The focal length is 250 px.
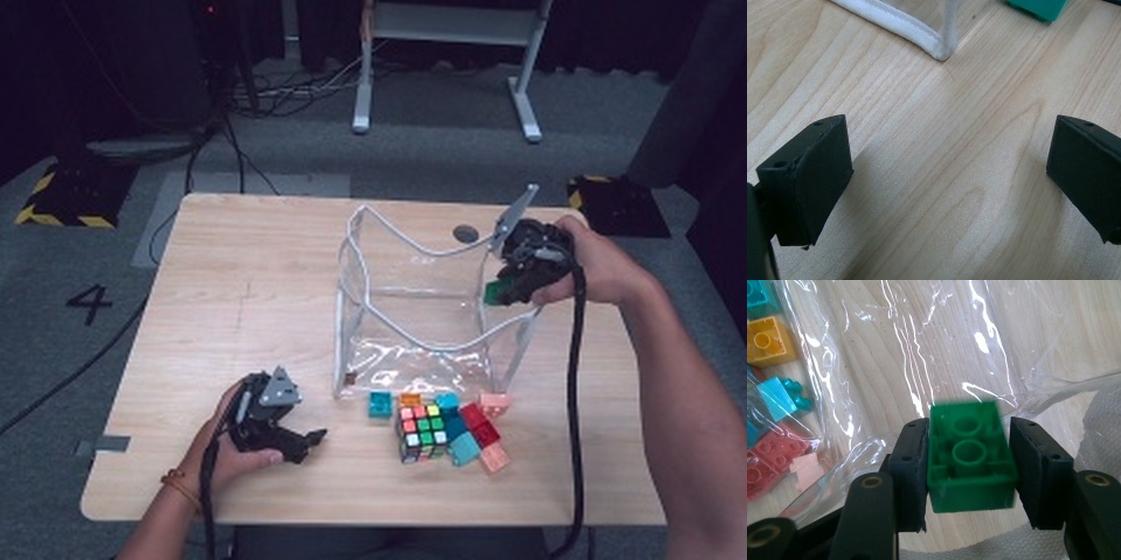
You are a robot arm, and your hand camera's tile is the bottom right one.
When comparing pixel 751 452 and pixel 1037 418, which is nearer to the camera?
pixel 751 452

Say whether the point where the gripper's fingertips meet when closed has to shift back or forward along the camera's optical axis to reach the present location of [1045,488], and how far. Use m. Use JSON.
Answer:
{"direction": "back", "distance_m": 0.042}

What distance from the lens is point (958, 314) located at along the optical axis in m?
0.249

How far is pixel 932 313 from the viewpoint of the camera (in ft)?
0.809

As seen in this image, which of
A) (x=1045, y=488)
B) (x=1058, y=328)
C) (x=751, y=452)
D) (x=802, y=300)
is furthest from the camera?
(x=1058, y=328)

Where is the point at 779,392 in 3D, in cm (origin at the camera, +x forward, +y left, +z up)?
(20.6, 12.1, 2.2)

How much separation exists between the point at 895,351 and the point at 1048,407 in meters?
0.165

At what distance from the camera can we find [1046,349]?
0.848ft

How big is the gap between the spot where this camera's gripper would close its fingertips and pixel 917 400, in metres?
0.141

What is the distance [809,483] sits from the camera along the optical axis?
0.785ft

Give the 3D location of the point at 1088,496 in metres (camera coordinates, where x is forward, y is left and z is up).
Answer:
(0.059, -0.038, -0.019)

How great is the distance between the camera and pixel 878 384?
0.798 feet

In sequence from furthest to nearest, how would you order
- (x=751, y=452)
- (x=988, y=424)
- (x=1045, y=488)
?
(x=751, y=452)
(x=988, y=424)
(x=1045, y=488)

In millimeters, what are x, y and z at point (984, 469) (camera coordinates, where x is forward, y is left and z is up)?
(86, -18, -17)

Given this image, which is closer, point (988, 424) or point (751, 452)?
point (988, 424)

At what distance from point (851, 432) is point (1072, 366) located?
0.235 m

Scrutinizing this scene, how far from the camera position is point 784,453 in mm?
220

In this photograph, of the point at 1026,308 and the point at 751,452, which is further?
the point at 1026,308

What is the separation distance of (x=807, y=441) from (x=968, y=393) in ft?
0.506

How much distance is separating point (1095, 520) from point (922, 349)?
0.717 feet

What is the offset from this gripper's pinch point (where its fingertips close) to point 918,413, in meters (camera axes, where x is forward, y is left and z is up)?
(0.136, 0.030, 0.013)

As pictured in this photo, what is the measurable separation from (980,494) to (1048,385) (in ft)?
0.689

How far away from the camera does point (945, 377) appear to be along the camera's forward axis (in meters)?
0.249

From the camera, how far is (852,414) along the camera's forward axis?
0.242 m

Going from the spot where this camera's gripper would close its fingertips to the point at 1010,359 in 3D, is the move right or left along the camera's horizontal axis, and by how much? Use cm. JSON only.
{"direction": "right", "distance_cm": 6.3}

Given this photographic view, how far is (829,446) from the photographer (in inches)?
9.48

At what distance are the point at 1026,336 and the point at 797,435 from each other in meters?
0.235
